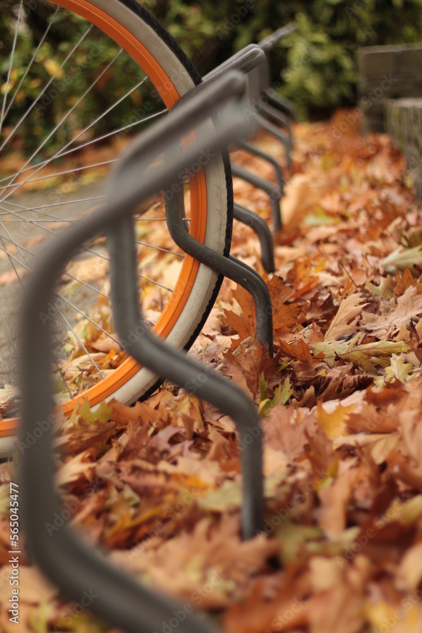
Would you say the oak leaf near (345,318) or the yellow leaf near (334,420) is farther from the camera?
A: the oak leaf
B: the yellow leaf
A
For this image, determine the depth of the maple leaf near (360,351).
A: 1.24 m
B: 2.67 m
C: 5.77 m
D: 0.57 m
A
Please compute the straight-line distance between the yellow leaf near (334,420) and the maple leaf near (360,351).
A: 0.84 m
B: 0.20 m
C: 0.41 m
B
